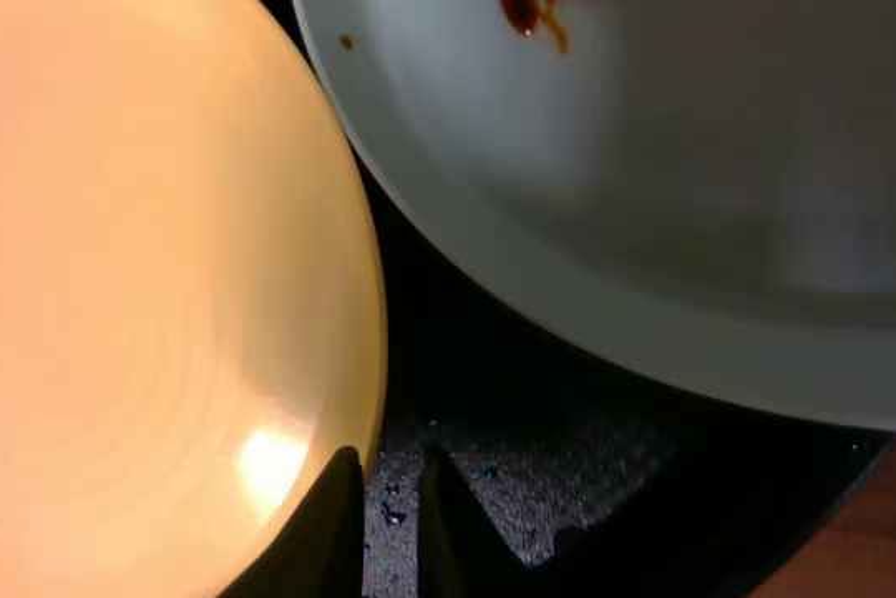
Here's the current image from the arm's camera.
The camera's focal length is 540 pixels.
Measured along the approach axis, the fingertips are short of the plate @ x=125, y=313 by 0.037 metres.
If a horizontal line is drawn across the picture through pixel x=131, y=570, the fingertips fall above it.
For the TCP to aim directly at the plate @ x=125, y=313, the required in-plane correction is 0.059 metres left and 0.017 metres up.
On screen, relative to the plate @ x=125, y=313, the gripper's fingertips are lower.
